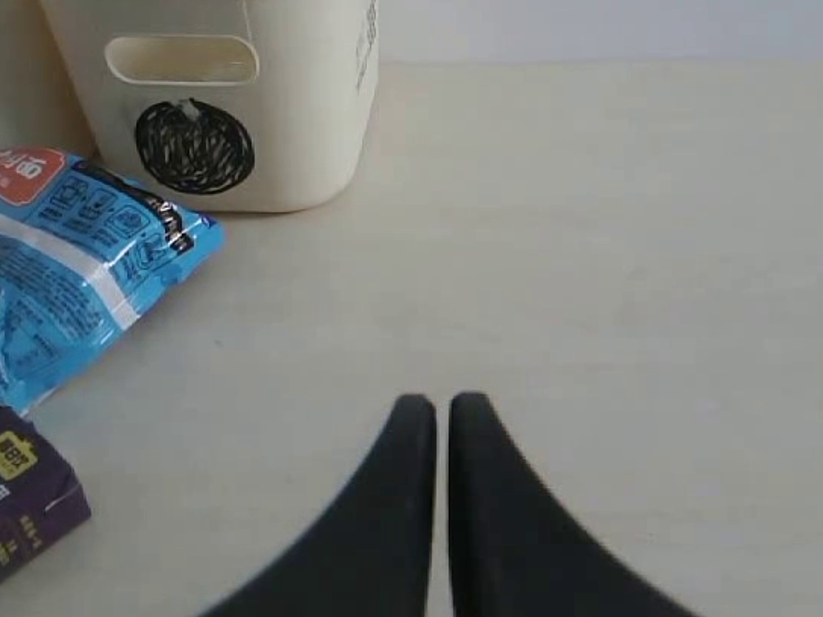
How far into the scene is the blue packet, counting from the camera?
approx. 360 mm
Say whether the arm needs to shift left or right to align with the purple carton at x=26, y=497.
left
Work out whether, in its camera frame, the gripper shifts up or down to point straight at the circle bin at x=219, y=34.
up
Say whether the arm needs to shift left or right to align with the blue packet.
left
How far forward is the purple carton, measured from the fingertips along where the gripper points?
approx. 128 mm
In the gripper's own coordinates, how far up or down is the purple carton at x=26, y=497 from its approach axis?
down: 113 mm
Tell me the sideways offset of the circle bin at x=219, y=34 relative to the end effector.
left: 115 mm
